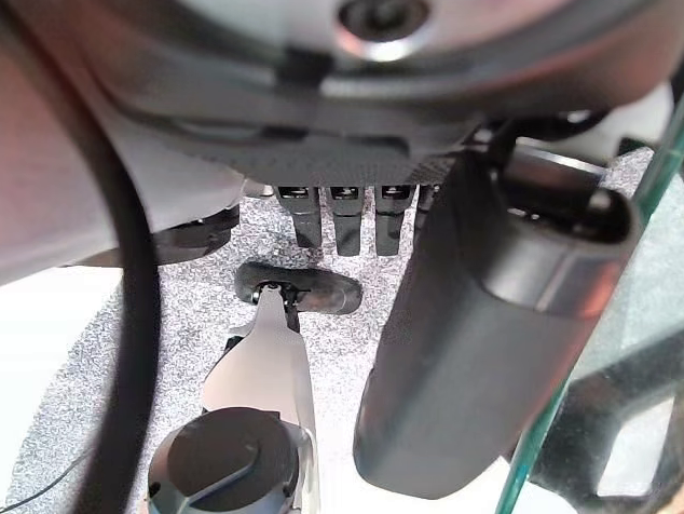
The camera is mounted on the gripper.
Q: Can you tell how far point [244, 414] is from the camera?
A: 0.233 meters
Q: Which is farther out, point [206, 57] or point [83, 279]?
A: point [83, 279]
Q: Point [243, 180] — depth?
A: 0.123 meters
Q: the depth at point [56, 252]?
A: 0.068 meters
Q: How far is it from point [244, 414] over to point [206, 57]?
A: 0.234 meters
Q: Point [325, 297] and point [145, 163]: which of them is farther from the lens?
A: point [325, 297]
